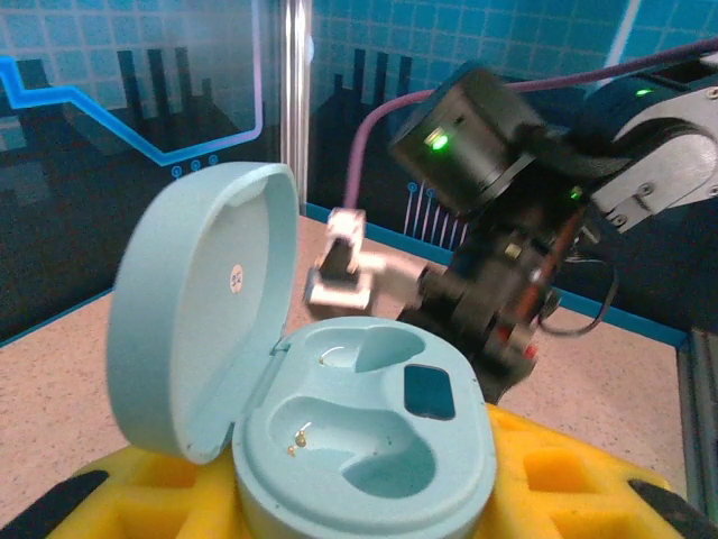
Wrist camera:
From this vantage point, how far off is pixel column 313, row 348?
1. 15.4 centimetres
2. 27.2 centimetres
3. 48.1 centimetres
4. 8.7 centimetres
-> 4
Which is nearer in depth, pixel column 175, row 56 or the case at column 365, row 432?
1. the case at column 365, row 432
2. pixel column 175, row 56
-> 1
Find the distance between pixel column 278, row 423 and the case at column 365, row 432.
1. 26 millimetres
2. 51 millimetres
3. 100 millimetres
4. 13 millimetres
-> 4
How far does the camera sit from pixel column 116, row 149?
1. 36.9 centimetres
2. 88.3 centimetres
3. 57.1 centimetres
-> 3
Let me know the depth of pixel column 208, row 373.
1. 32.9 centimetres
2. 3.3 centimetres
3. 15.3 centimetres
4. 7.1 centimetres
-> 4
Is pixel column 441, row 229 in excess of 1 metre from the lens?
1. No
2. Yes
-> 1
